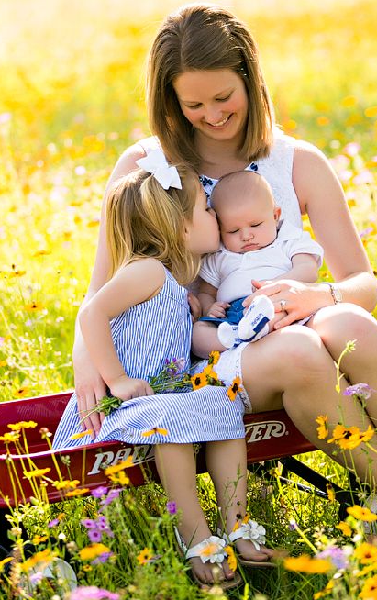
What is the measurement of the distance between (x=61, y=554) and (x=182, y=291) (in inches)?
32.3

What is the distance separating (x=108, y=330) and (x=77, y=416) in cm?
26

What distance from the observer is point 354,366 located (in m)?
2.48

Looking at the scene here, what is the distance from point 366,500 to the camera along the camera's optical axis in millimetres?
2534

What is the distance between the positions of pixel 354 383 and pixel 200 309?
1.85ft

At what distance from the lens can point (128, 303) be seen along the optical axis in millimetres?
2679

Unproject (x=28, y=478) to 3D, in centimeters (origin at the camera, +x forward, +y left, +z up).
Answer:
(237, 37, -42)

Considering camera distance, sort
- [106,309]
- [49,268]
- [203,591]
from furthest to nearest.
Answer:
[49,268] > [106,309] > [203,591]

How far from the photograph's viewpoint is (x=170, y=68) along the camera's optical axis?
283 centimetres

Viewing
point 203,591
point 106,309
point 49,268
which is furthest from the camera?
point 49,268

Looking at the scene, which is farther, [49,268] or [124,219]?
[49,268]

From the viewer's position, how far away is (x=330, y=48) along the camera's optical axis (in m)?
10.2

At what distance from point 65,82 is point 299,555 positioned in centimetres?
659

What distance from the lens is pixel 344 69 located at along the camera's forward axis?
29.8 feet

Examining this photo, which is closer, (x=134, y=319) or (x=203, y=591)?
(x=203, y=591)

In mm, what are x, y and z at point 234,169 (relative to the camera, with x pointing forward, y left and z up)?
(3013, -138, 393)

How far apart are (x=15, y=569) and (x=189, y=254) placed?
1.02 meters

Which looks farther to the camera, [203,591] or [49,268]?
[49,268]

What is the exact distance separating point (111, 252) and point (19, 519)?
88 centimetres

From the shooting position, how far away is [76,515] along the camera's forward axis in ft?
8.73

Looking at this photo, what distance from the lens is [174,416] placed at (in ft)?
7.92

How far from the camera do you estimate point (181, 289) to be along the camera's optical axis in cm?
276

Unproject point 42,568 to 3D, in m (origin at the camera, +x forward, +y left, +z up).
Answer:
(2.26, 0.33, -0.60)
